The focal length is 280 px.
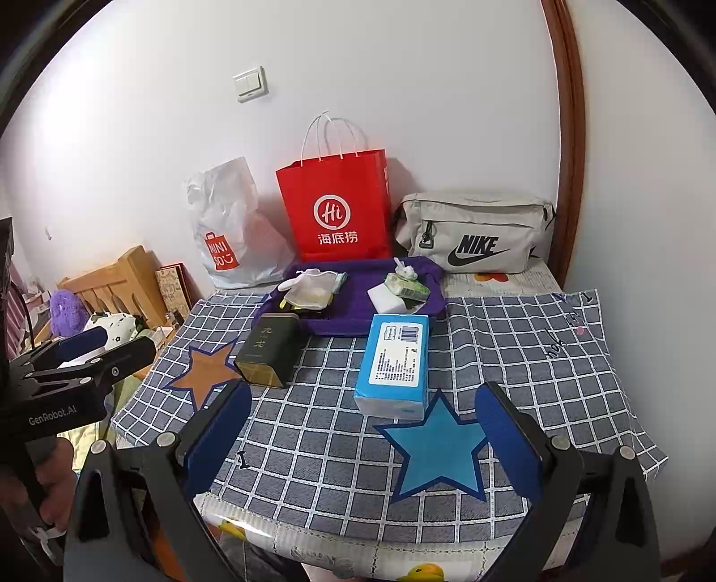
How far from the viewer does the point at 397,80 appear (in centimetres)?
48.0

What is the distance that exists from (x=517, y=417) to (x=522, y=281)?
58.3 cm

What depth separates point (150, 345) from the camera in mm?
135

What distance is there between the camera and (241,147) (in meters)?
0.613

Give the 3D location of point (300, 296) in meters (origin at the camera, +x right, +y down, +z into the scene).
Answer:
(-0.126, -0.017, 0.545)

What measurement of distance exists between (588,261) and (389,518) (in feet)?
2.337

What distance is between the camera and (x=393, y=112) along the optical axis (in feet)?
1.746

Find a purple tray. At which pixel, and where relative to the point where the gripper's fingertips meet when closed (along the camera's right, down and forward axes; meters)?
(353, 320), offset (-0.019, -0.009, 0.347)

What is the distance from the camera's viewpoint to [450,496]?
0.837ft

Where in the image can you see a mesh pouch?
(311,293)

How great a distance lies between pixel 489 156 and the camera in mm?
562

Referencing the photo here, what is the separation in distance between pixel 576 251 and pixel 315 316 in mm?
706

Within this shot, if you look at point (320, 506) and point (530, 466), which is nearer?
point (530, 466)

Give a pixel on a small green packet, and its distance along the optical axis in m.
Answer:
(407,286), 0.491 m

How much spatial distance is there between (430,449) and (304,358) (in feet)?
0.867

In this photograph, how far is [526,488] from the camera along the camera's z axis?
0.060 m

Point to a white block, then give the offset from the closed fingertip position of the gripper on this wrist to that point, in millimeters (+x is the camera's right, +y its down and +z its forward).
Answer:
[385, 297], offset (39, -50, 384)

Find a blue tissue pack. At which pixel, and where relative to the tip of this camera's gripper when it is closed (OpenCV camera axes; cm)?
[396,363], offset (4.2, 4.2, 23.5)

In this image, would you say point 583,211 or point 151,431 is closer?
point 151,431

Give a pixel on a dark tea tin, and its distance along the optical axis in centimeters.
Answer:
(269, 349), 40.9 centimeters

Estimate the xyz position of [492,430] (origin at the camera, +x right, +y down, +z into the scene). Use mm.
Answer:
(50, 49, 91)

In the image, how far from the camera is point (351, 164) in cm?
51.8

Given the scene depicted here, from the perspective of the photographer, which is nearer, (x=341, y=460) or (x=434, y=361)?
(x=341, y=460)
